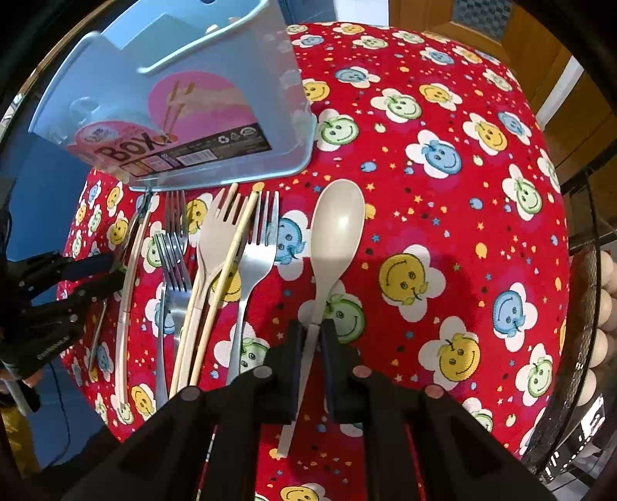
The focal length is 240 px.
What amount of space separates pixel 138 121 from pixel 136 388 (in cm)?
20.1

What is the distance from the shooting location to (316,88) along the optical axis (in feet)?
0.516

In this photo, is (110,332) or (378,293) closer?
(378,293)

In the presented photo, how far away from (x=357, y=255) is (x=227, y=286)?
0.264ft

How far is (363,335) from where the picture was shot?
0.121 meters

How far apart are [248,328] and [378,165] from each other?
0.129 metres

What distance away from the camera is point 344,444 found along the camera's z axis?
110mm

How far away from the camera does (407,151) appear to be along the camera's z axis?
0.438ft

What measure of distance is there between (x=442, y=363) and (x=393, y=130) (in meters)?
0.153

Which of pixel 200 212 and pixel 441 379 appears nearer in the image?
pixel 441 379

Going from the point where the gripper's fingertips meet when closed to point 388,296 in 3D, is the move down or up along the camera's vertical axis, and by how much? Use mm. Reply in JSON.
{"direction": "up", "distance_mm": 21}

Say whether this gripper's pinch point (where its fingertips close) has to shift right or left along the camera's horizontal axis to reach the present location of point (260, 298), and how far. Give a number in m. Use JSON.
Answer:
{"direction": "left", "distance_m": 0.030}

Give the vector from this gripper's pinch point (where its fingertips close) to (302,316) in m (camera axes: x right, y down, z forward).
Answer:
(-0.005, -0.010, 0.000)

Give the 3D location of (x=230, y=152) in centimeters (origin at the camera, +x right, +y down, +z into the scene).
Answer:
(-4.6, -6.7, 12.1)

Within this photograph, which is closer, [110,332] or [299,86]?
[299,86]

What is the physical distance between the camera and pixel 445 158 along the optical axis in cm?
12.7

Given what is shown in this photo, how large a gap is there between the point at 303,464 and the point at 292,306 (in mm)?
105

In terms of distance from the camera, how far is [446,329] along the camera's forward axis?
0.112 metres

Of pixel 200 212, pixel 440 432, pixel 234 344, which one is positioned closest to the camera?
pixel 440 432

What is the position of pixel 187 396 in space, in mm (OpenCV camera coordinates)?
(-39, 41, 60)

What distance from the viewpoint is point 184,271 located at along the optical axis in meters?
0.147

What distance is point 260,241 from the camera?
0.142 meters

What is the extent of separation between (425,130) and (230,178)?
0.475 feet

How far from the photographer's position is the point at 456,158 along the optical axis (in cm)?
12.5

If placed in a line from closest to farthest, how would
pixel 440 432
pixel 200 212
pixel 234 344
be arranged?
pixel 440 432 → pixel 234 344 → pixel 200 212

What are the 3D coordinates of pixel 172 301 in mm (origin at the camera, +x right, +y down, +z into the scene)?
(-98, 24, 148)

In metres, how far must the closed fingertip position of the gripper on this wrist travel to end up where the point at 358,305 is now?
0.030
